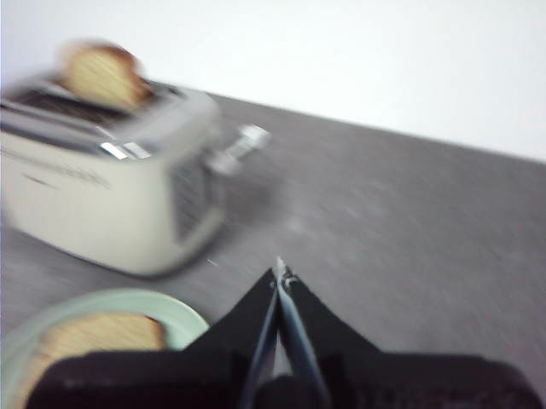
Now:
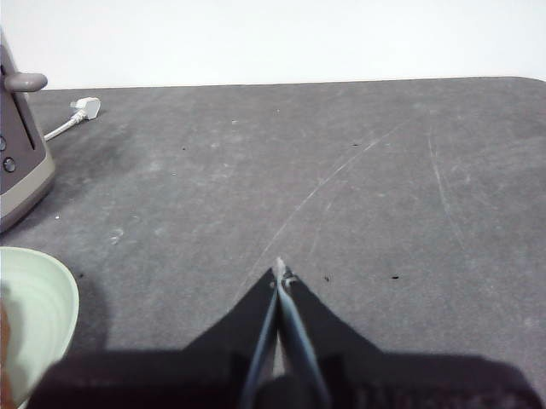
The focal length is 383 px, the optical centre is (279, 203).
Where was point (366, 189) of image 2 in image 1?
[491, 326]
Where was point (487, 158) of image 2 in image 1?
out of view
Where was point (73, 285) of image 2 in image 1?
hidden
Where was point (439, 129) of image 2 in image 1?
out of view
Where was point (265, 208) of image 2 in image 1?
[384, 314]
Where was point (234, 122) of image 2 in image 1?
[377, 183]
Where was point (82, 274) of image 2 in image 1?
hidden
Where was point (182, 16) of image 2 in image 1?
[357, 59]
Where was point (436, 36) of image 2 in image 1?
out of view
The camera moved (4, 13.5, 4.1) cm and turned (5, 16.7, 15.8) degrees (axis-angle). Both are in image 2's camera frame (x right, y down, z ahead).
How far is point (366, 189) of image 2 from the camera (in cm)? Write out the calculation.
In image 1: (491, 326)
Lens distortion: small
With the camera's turn undone = (491, 326) rotated by (-5, -16.7, -15.8) degrees = (393, 304)
Shift in y = 304 - 189 = 115 px
Pixels from centre = 304 - 203 = 101 px
Depth = (focal length * move down - pixels from centre * move ahead) / shift = (383 * 13.5 - 101 * 4.1) / 115 = (5170.5 - 414.1) / 115 = 4756.4 / 115 = 41.4 cm
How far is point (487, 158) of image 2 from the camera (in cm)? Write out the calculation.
In image 1: out of view, so can't triangulate
Depth ~ 46.4 cm
